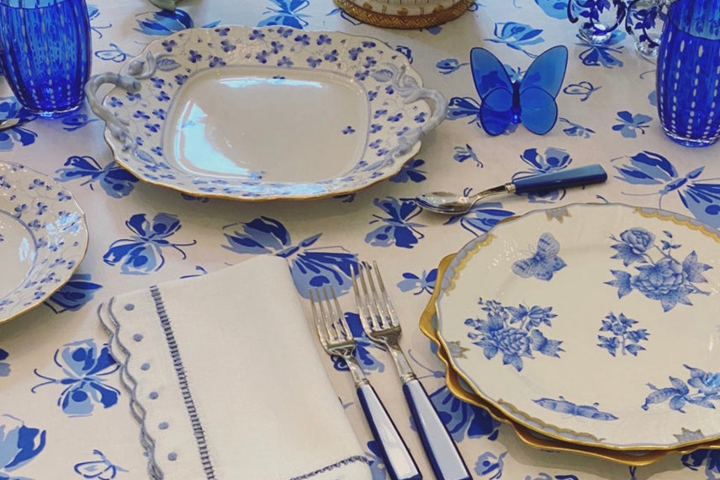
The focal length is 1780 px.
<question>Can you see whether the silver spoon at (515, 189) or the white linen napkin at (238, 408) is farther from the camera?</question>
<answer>silver spoon</answer>
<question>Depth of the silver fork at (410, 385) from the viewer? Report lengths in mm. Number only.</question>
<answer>1272</answer>
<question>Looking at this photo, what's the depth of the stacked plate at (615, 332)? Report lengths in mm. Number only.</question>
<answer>1315</answer>
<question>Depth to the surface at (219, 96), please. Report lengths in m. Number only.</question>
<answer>1.530</answer>
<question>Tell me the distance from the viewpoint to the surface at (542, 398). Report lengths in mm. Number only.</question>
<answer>1254</answer>
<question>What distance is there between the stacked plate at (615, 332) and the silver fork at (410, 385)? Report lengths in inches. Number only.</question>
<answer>6.3</answer>
